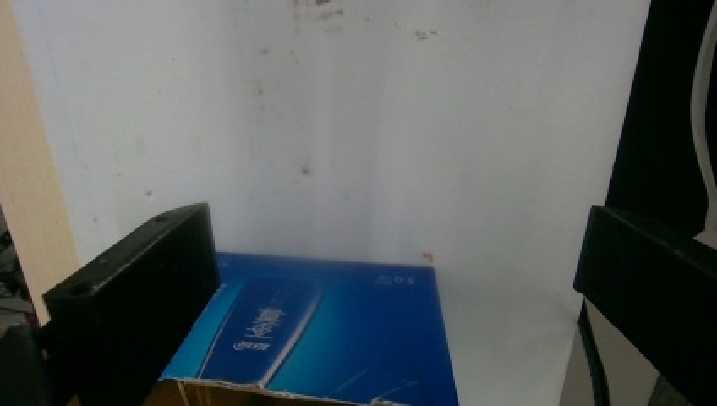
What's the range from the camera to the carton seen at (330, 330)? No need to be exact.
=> 10 inches.
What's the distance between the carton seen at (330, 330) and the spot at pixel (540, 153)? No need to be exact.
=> 9 inches.
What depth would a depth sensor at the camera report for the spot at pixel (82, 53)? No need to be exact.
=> 12 inches.
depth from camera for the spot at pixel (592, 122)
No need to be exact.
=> 11 inches.
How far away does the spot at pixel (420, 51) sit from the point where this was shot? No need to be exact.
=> 11 inches.
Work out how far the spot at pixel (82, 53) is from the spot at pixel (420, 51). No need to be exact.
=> 11 inches.
